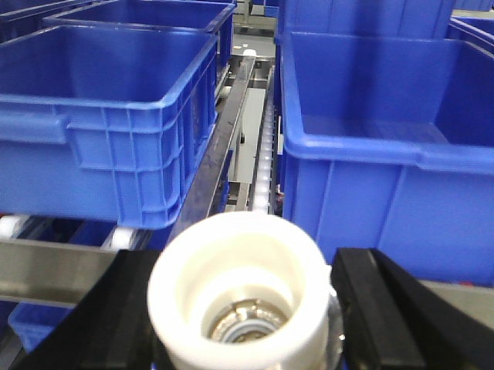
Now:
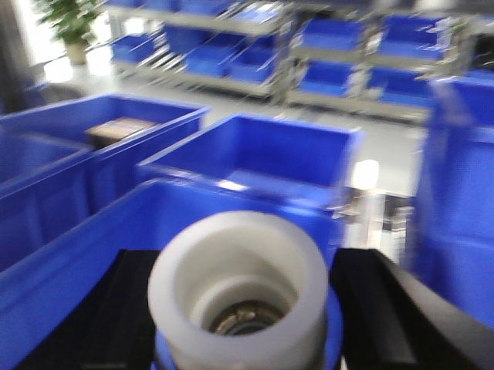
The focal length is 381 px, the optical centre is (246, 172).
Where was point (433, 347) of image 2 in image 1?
on the gripper
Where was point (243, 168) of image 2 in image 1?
hidden
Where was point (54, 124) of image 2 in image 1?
out of view
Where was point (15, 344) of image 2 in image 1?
out of view
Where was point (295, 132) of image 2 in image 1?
[181, 8]
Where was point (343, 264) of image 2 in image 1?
on the gripper
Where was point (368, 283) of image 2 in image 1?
on the gripper
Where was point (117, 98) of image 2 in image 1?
out of view
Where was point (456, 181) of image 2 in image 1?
out of view
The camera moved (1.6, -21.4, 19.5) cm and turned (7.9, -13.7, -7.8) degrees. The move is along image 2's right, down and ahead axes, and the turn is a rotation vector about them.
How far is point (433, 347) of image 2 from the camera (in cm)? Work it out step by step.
In image 1: it moves with the camera, so can't triangulate
Depth: about 7.4 cm
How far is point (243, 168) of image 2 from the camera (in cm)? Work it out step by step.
In image 1: hidden, so can't triangulate
Depth: about 104.5 cm
